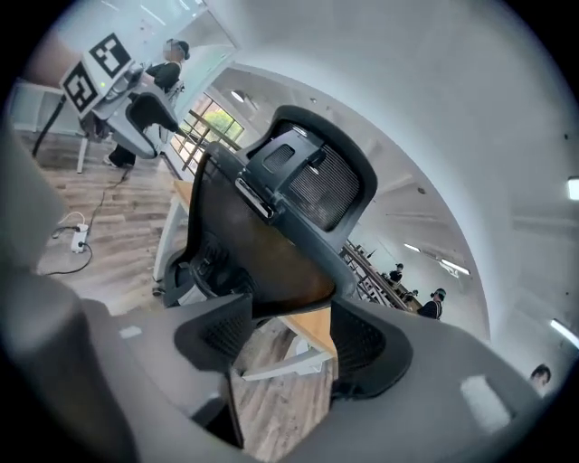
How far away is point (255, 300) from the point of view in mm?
407

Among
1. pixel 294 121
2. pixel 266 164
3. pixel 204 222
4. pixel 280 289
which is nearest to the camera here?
pixel 266 164

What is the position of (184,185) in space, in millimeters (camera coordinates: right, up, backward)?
(-485, 203, -511)

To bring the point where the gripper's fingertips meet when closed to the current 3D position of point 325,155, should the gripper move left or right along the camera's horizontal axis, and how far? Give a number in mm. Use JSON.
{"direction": "right", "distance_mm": 68}

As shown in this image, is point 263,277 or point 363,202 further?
point 263,277

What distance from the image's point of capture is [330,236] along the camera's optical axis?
0.851 ft

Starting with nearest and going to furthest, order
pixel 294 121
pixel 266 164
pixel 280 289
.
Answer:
pixel 266 164
pixel 294 121
pixel 280 289

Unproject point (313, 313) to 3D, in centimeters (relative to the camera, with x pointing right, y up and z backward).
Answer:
(8.9, -33.0, -49.2)

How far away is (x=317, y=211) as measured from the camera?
10.47 inches

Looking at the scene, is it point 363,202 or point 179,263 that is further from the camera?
point 179,263

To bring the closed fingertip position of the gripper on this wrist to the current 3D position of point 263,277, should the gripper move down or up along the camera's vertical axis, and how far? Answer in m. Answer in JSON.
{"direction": "down", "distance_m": 0.073}

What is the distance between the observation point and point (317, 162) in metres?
0.23

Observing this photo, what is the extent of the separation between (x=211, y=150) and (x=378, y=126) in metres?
1.72

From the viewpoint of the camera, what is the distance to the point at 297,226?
22.6 cm

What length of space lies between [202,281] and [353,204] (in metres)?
0.44

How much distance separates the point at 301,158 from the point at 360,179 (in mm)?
116

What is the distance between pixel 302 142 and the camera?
18.3 centimetres

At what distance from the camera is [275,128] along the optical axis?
0.28m

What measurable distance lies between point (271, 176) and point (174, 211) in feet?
2.02

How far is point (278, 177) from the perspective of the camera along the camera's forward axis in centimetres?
18.3

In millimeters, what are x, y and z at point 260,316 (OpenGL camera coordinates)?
(-98, -274, -385)

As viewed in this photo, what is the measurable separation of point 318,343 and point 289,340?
1036 mm

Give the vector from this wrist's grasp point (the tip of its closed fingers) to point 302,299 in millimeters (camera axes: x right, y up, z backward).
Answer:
(34, -110, -195)

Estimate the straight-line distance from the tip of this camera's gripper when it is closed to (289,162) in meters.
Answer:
0.17

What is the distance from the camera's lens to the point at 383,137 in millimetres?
1178

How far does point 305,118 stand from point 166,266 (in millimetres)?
721

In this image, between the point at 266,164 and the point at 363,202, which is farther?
the point at 363,202
